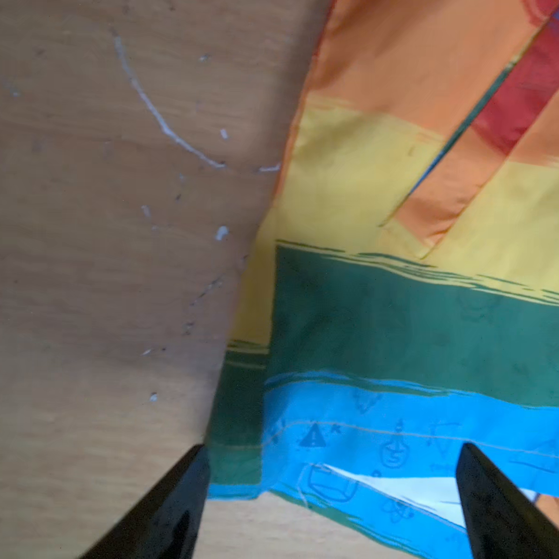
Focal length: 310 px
To slide the jacket at pixel x=482, y=333 toward the atom at pixel x=397, y=510, which way should I push it, right or left, from the camera's view?
[1] left
[2] right
=> [1]
Suppose the picture is drawn on a screen starting at its top row. Which shows up first, the jacket at pixel x=482, y=333 or the atom at pixel x=397, y=510?
[1] the jacket
[2] the atom
=> [1]
Suppose a camera move to centre the round flask at pixel x=393, y=452 is too small. Which side of centre will the round flask at pixel x=393, y=452 still be on, right or left?
[1] right
[2] left
=> [1]
If the gripper sweeps from the far right of the camera view to the far left, does it pass the jacket at pixel x=482, y=333 after or before passing its current position?
[1] after
[2] before
=> [2]
When the warning triangle at pixel x=312, y=435 is pulled away from the atom at pixel x=397, y=510, which side of the warning triangle at pixel x=312, y=435 goes last, left or right?
[1] left
[2] right
=> [2]
